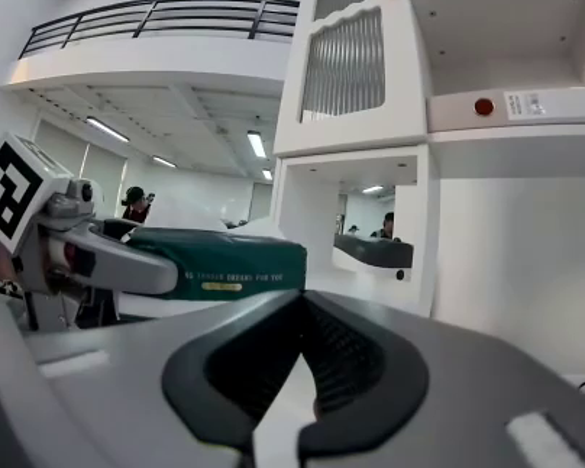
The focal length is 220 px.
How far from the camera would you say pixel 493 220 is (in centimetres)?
73.3

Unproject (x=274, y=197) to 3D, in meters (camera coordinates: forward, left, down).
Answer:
(0.446, 0.038, -0.074)

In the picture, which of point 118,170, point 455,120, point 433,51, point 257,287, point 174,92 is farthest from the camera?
point 118,170

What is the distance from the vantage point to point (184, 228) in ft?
0.620

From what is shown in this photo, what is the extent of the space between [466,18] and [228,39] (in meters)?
2.189

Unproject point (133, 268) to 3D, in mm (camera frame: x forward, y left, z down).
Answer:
(137, 109, 28)

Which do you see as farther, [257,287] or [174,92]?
[174,92]

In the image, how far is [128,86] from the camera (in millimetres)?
2236

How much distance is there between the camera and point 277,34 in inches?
69.21

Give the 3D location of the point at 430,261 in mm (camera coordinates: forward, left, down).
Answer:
(305, -209, 49)

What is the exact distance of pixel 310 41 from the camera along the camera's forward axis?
0.381 m

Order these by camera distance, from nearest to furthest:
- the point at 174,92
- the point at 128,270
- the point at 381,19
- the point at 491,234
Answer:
the point at 128,270
the point at 381,19
the point at 491,234
the point at 174,92

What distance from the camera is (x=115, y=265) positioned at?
131 mm

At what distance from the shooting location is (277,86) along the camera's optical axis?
1.758 metres

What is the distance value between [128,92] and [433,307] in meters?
4.313

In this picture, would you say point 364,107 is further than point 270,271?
Yes

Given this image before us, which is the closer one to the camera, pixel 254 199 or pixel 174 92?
pixel 174 92

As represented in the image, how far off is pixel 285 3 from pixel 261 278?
3.085 metres

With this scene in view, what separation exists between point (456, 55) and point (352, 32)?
292 mm

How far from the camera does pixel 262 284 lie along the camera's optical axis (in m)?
0.187

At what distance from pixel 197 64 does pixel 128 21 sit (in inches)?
67.06

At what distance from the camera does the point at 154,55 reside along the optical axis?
1560 millimetres

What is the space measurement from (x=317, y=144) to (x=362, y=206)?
201.13 inches
